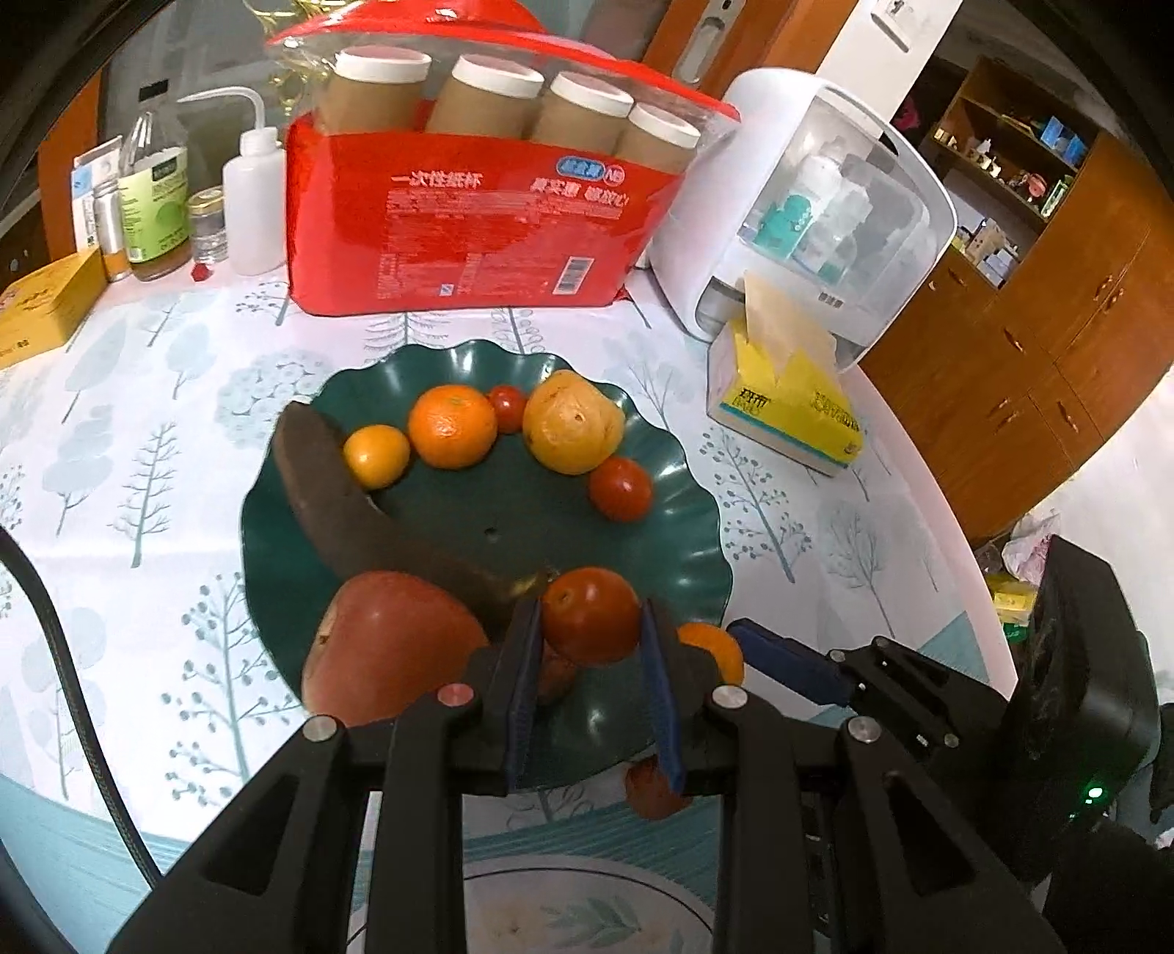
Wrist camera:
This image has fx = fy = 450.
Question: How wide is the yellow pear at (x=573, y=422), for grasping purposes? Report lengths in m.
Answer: 0.052 m.

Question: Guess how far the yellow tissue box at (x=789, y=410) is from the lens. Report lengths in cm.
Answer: 31.9 cm.

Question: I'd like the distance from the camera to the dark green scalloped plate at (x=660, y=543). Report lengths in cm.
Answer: 24.7 cm.

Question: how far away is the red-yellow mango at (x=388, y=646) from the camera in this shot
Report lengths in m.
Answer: 0.113 m.

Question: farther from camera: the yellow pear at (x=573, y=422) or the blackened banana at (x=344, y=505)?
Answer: The yellow pear.

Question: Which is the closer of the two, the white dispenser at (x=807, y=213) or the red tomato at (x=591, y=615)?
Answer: The red tomato.

